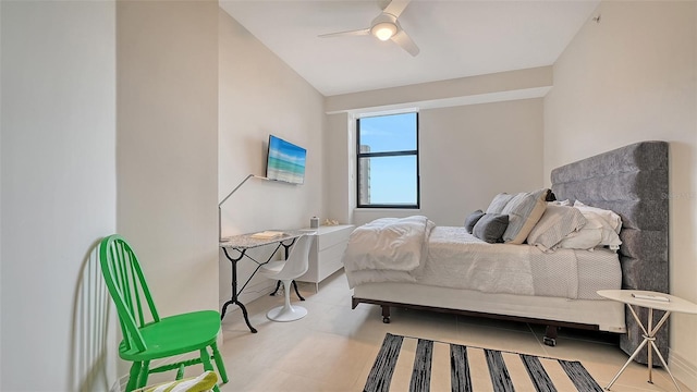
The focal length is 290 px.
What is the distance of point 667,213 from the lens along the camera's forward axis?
170 centimetres

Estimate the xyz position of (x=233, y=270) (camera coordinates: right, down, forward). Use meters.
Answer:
(-0.92, 0.60, 2.30)

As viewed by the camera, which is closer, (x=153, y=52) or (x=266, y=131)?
(x=153, y=52)

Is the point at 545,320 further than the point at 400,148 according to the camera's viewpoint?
No

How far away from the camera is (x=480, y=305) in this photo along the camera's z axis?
216 centimetres

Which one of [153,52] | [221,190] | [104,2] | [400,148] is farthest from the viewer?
[400,148]

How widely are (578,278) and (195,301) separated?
8.25 feet

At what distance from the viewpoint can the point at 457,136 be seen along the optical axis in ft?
14.2

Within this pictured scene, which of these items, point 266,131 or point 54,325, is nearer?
point 54,325

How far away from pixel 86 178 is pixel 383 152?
163 inches

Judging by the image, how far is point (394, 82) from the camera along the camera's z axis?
4082mm

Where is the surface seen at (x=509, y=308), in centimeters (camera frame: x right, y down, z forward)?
(117, 82, 209)

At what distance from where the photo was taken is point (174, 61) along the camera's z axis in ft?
5.37

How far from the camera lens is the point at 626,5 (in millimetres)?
2082

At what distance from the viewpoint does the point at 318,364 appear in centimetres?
179

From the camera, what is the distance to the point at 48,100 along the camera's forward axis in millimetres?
1019

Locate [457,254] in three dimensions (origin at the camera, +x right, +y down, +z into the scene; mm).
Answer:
(839, 447, 2191)

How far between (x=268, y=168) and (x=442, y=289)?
2.08 meters

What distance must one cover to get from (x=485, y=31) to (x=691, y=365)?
289cm

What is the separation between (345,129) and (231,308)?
312cm

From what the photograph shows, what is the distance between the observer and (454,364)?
70.3 inches

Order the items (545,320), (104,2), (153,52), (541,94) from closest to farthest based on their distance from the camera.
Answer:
(104,2) < (153,52) < (545,320) < (541,94)

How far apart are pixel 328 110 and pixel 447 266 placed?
3.28 meters
